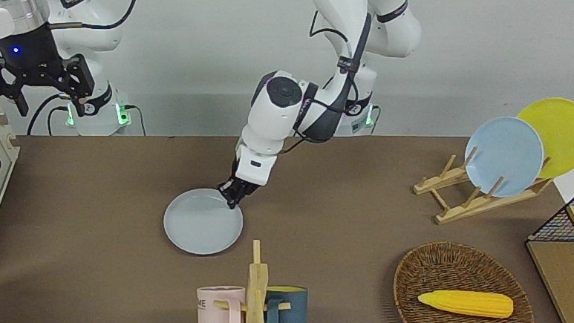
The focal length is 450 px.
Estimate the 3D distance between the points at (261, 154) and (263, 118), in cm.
8.6
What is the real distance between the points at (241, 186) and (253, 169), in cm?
11.5
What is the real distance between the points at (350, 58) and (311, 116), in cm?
13.1
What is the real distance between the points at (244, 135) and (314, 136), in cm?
14.4
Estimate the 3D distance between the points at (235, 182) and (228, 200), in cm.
6.4
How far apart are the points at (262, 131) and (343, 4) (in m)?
0.27
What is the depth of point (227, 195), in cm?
102.6
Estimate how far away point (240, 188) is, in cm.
101.9
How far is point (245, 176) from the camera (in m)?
0.90
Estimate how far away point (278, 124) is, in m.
0.85
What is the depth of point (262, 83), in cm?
90.9
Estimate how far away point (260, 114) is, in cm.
84.9
